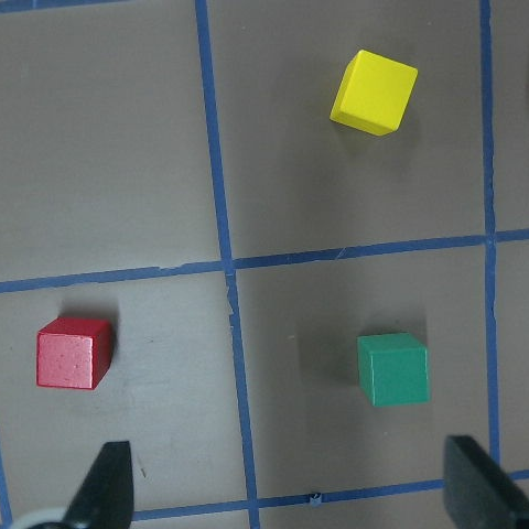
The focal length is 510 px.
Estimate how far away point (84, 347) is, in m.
0.421
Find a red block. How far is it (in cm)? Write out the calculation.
Location: (73, 347)
Edge pixels: (36, 351), (111, 355)
Span in pixels = √((111 - 36)² + (355 - 351)²) = 75 px
Real span ≈ 6.5 cm
Distance from the camera = focal length · real span / span in pixels = 510 · 6.5 / 75 = 44.2 cm
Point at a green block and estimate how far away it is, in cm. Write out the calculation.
Location: (393, 364)
Edge pixels: (392, 334), (395, 405)
Span in pixels = √((395 - 392)² + (405 - 334)²) = 71 px
Real span ≈ 6.2 cm
Distance from the camera = focal length · real span / span in pixels = 510 · 6.2 / 71 = 44.5 cm
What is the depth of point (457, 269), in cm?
47.1
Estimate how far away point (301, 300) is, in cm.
47.2
